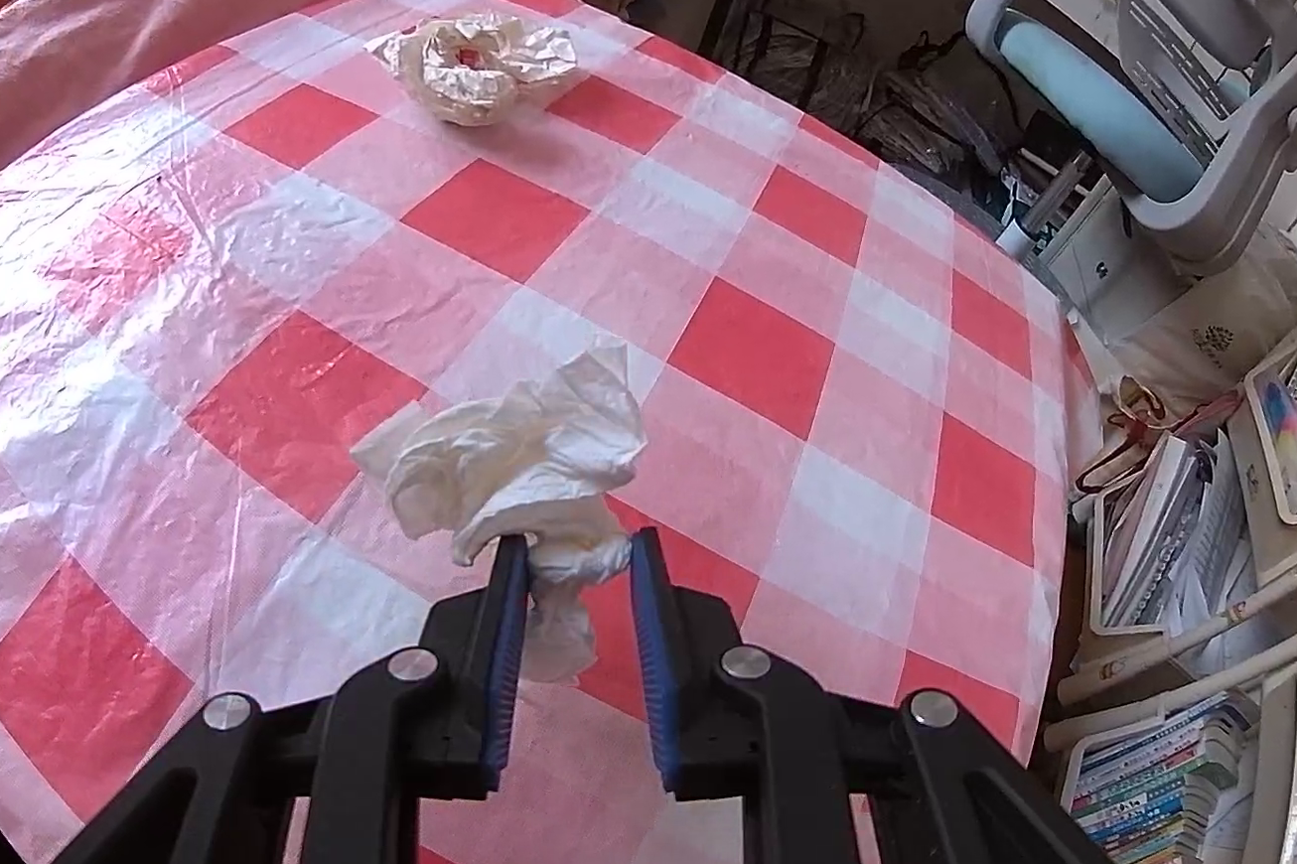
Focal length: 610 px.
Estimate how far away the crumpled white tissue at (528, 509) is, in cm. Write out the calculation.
Actual size ≈ 5.9 cm
Endpoints: (487, 398), (586, 667)
Apparent size = √((586 − 487)² + (667 − 398)²) = 287 px
Distance = focal length × actual size / apparent size = 610 × 5.9 / 287 = 12.5 cm
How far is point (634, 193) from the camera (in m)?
0.25
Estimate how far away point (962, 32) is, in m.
1.02
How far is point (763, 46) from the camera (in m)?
1.10
